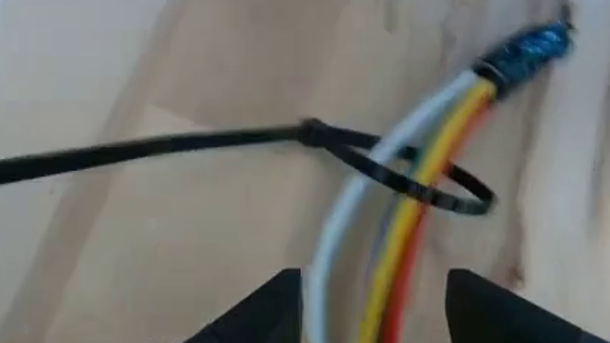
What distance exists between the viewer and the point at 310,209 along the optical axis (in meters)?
0.14

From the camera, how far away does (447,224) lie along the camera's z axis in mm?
152

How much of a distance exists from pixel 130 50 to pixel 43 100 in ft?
0.09

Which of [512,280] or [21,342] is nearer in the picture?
[21,342]

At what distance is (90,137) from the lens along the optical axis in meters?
0.13

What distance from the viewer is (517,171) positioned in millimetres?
164

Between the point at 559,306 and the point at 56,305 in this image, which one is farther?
the point at 559,306

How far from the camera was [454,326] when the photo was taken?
0.08m

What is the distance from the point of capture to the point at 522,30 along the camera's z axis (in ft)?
0.58

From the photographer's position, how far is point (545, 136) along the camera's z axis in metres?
0.17

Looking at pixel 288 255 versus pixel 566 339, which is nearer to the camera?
pixel 566 339

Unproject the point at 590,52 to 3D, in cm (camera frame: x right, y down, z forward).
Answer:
(11.1, -4.6, 18.5)

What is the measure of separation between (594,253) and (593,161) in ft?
0.11

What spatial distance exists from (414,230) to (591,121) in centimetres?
9.2

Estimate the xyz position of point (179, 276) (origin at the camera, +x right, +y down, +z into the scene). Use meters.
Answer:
(-0.034, 0.028, 0.126)

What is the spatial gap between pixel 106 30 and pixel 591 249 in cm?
17.3

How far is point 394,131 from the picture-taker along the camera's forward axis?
15.0cm
